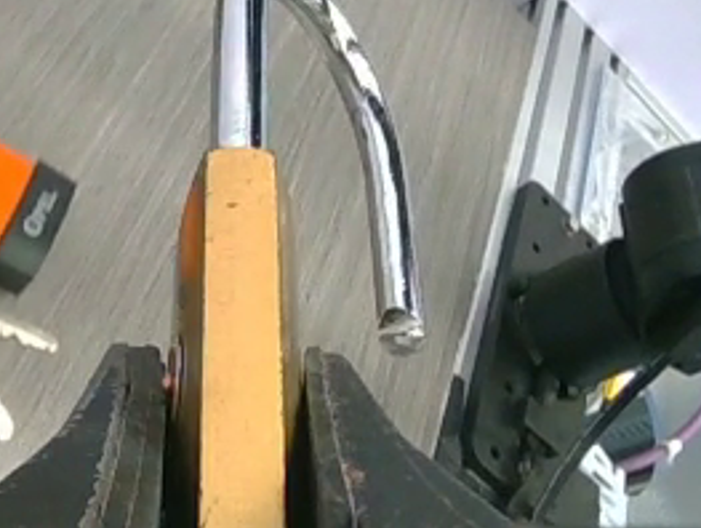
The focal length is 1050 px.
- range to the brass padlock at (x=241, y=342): 110 mm.
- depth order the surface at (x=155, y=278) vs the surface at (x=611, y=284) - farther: The surface at (x=611, y=284).
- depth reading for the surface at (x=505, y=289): 546 mm.
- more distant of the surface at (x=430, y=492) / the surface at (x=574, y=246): The surface at (x=574, y=246).
